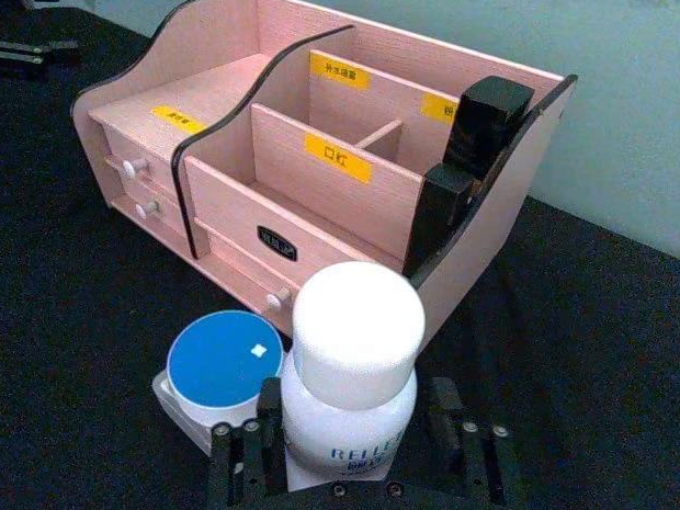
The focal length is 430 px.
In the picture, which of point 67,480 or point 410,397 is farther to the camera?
point 67,480

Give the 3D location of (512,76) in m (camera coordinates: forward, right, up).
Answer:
(0.277, 0.111, 0.115)

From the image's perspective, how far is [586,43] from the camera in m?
0.328

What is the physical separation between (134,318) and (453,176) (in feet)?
0.717

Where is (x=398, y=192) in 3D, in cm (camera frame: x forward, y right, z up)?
(24.0, 3.2, 3.5)

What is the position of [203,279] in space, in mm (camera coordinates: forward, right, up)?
(309, -98, -17)

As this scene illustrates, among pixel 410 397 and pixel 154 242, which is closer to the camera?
pixel 410 397

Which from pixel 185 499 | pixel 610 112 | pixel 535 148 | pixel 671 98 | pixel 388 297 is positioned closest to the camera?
pixel 388 297

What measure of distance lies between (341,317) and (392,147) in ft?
0.665

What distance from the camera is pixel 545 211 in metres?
0.390

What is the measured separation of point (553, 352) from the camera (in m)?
0.281

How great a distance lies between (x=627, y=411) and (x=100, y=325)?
329 millimetres

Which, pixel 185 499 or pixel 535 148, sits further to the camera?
pixel 535 148

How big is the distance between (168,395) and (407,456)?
0.129 meters

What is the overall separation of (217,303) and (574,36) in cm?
33.3

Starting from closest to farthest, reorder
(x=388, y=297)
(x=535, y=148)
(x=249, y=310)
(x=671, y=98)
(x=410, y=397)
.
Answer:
(x=388, y=297), (x=410, y=397), (x=535, y=148), (x=249, y=310), (x=671, y=98)

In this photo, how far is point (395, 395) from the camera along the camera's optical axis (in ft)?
0.422

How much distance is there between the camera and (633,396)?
26.2cm

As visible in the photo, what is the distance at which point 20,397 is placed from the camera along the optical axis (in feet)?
0.784

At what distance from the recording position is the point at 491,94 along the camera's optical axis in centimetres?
21.2

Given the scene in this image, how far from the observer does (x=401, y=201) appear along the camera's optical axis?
24.2cm

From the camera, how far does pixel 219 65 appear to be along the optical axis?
1.239ft

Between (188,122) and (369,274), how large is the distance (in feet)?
0.780
